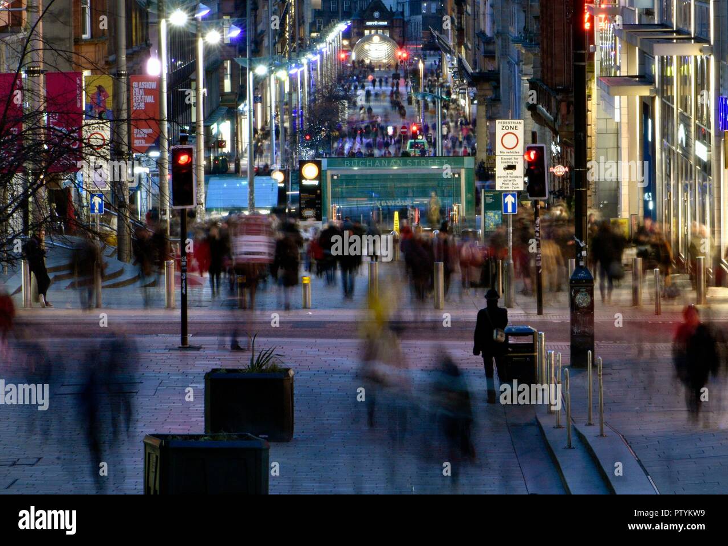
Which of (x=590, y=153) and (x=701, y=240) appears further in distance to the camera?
(x=590, y=153)

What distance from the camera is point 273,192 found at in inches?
1826

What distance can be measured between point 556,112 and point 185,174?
33.4m

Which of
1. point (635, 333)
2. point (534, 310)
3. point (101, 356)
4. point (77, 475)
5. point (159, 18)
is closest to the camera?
point (77, 475)

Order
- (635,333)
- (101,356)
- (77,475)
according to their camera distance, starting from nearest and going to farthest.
(77,475) → (101,356) → (635,333)

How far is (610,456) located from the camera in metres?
11.8

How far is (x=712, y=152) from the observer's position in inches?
1108

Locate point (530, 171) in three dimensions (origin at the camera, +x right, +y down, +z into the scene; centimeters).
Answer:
(288, -176, 2285)

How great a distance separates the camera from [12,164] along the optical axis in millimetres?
9441

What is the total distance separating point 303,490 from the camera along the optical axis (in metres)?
11.1

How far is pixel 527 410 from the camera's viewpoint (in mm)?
14831

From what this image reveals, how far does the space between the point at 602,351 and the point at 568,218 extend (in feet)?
47.5

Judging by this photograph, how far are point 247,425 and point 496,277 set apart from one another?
15374mm

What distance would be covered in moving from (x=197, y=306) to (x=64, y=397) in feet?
34.8

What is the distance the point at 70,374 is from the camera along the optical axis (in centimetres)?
1679

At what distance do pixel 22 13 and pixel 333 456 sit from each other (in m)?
27.7

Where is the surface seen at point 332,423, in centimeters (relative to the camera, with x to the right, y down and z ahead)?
(-33, 160, 1401)

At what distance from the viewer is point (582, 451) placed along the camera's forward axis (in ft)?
40.7

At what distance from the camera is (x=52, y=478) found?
11558 millimetres

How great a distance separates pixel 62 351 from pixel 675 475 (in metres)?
10.4

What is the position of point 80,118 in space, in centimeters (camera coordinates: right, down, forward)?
(-238, -129, 1106)

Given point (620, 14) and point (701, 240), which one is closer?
point (701, 240)
